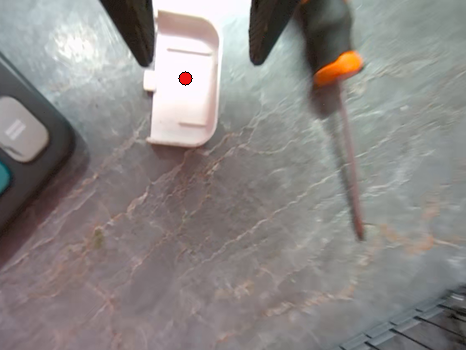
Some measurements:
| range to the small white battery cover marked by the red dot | 126 millimeters. |
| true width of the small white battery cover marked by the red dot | 35 millimeters. |
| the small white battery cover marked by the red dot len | 60 millimeters. |
